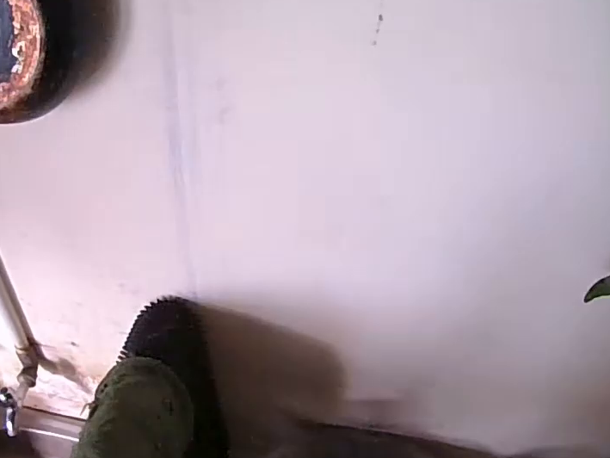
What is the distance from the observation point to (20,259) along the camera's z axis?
2.104 ft

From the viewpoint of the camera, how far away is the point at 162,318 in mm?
629

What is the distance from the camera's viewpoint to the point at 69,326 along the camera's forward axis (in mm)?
701

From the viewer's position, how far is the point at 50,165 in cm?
53.6

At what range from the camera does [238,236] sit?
0.571m

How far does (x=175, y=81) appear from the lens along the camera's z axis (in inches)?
18.63

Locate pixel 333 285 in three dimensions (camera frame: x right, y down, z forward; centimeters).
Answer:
(3.3, 6.4, 60.7)

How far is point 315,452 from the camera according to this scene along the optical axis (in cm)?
67.9

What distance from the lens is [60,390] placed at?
2.669 feet

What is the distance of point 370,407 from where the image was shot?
0.678 metres
